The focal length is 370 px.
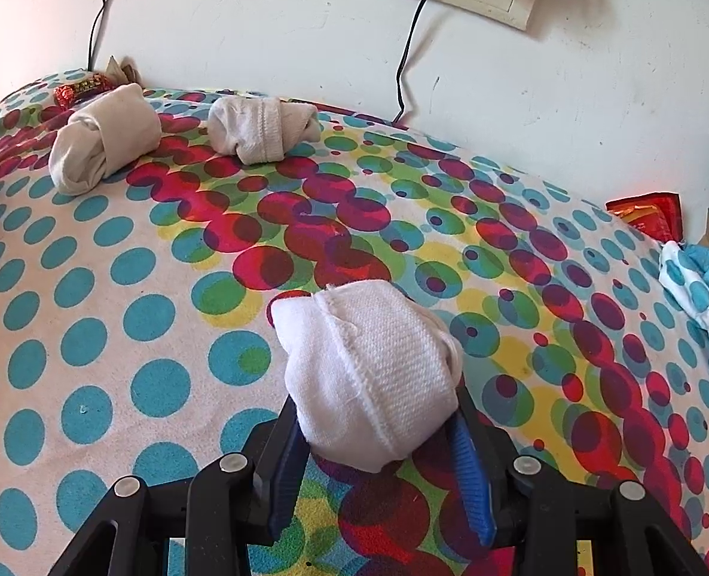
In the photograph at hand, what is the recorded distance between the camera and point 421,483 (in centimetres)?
11.0

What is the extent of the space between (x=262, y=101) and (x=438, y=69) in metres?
0.138

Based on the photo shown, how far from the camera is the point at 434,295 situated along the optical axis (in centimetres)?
16.7

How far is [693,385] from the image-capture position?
15.1 cm

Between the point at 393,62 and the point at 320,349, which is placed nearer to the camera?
the point at 320,349

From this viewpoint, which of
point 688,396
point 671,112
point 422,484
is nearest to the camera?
point 422,484

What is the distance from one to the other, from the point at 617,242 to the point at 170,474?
12.43 inches

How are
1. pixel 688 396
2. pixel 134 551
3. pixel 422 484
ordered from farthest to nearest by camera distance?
1. pixel 688 396
2. pixel 422 484
3. pixel 134 551

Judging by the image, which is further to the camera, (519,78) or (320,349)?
(519,78)

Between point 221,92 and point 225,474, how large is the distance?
1.087 ft

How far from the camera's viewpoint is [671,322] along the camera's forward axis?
0.185m

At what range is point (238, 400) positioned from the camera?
0.121 metres

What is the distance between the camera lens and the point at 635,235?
0.251m

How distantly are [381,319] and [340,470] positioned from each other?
5.5 cm

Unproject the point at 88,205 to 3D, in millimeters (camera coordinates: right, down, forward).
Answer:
(-161, -51, 175)

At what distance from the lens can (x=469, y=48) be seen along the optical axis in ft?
0.730

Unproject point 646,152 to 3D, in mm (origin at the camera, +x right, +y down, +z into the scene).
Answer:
(240, -118, 220)

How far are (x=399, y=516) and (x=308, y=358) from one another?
0.063 meters

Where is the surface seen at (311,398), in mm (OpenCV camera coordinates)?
(-11, 26, 85)

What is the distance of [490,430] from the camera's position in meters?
0.085

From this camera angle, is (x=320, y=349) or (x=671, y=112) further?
(x=671, y=112)

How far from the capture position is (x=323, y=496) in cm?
10.3

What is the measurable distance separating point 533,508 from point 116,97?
28.0cm
